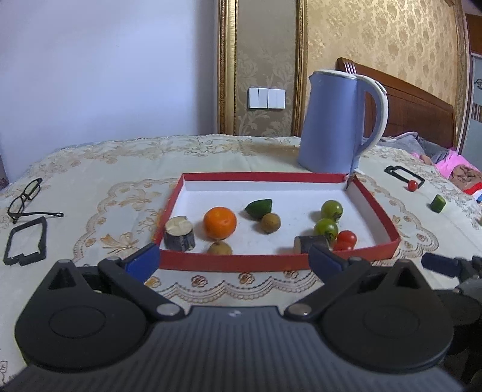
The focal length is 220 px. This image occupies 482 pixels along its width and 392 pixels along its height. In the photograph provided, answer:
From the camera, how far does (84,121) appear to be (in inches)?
32.32

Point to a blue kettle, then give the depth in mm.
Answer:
[335, 120], 416 mm

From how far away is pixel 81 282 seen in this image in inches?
2.58

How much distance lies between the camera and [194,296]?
0.703ft

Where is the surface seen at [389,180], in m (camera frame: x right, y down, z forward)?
(0.382, -0.026, 0.462)

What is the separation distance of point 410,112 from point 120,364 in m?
1.756

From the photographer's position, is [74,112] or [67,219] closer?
[67,219]

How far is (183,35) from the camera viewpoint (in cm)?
77.3

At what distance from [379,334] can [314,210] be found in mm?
322

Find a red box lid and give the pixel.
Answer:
[229, 262]

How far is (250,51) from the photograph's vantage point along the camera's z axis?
804 millimetres

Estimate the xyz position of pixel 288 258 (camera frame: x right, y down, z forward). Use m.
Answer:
(0.056, 0.071, 0.227)

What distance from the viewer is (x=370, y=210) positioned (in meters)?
0.320

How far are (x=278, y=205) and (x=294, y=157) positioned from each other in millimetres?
238

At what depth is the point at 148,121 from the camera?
91.2 cm

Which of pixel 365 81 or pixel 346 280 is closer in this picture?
pixel 346 280

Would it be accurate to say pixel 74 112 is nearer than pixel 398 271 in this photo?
No

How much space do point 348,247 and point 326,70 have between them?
1.164ft

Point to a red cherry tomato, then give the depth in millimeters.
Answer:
[412,186], 411 millimeters

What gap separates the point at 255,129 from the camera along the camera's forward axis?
97.0 cm
